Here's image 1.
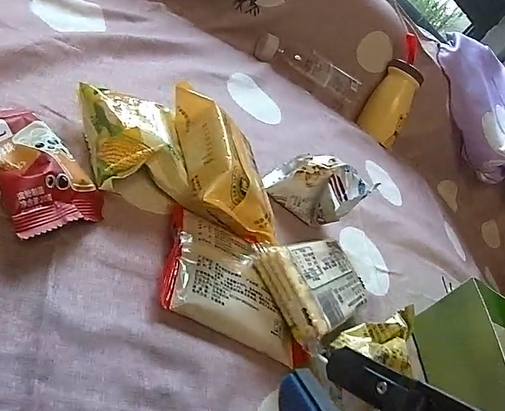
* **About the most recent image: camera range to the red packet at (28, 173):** 16.8cm
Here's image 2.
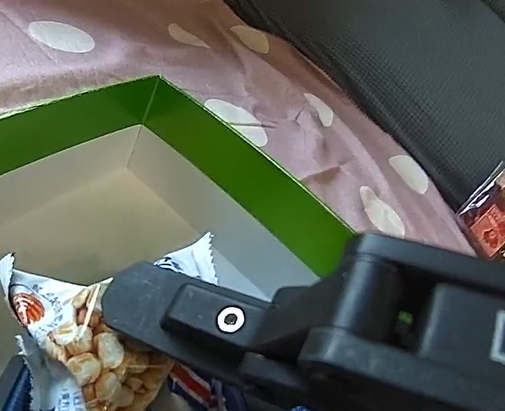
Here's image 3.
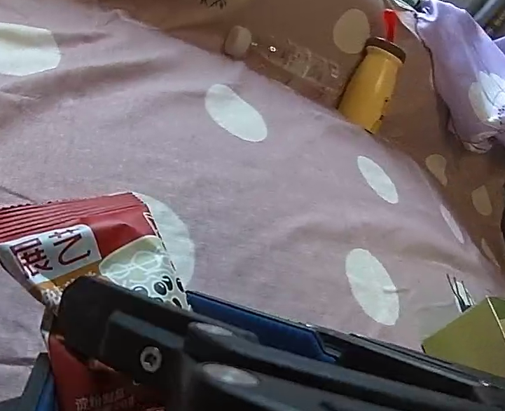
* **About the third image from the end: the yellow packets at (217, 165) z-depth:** 22.6cm
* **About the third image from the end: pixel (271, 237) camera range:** 26.1cm
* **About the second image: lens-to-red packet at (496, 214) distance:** 52.9cm
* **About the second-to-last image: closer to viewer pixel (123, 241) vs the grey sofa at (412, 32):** Pixel (123, 241)
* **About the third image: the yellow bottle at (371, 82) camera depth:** 60.2cm
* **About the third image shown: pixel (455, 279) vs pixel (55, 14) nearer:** Pixel (55, 14)
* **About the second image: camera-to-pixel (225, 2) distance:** 69.6cm
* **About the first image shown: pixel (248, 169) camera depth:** 24.4cm
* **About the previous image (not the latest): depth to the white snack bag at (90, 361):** 8.8cm
